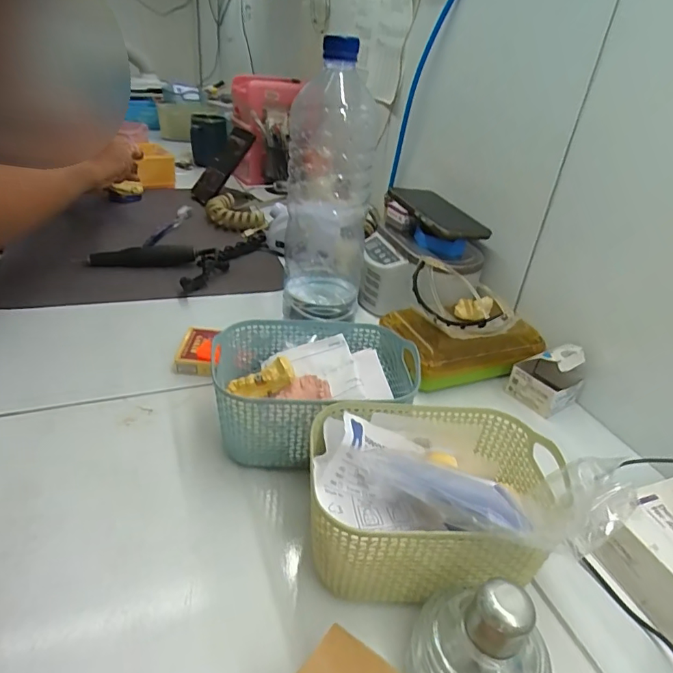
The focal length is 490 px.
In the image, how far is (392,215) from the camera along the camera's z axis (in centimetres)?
67.0

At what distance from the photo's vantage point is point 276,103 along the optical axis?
1103 millimetres

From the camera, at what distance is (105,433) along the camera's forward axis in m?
0.433

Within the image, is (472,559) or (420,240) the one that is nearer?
(472,559)

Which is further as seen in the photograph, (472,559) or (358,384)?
(358,384)

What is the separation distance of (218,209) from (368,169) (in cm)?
47.1

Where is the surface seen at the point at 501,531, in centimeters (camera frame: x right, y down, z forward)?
(9.5, 11.2, 28.0)

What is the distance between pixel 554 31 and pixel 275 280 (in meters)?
0.574

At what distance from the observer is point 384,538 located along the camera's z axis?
280 mm

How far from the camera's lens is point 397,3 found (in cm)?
81.4

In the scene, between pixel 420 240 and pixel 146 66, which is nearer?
pixel 420 240

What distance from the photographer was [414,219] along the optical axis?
2.162 ft

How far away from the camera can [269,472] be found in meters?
0.413

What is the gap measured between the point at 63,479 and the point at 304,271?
1.055 feet

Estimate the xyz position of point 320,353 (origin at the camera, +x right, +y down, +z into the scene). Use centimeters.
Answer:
(-1.5, 1.6, 46.6)

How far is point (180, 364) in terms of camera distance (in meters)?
0.511

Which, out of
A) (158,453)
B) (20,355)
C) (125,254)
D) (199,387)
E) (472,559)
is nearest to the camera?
(472,559)

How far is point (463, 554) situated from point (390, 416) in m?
0.116

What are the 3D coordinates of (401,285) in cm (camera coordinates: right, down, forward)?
(8.4, -6.7, 63.6)

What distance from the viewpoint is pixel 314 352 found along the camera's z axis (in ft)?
1.525

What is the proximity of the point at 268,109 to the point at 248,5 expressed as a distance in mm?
1242

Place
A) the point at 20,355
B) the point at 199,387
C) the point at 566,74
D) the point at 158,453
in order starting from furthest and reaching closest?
the point at 566,74 → the point at 20,355 → the point at 199,387 → the point at 158,453

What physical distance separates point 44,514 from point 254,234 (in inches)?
21.88
